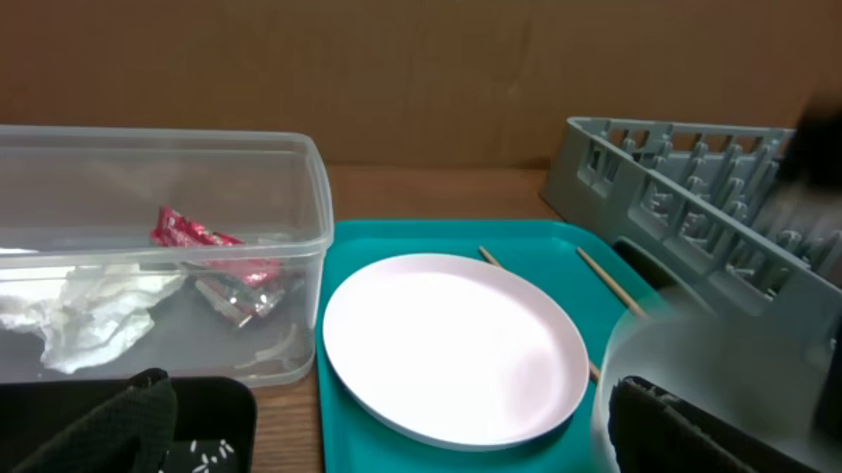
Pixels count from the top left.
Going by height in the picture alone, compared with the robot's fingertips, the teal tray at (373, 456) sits lower.
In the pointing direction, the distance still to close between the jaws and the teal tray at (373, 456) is 10.3 cm.
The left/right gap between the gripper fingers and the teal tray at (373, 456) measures 1.2 cm to the left.
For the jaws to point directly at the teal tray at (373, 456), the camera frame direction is down.
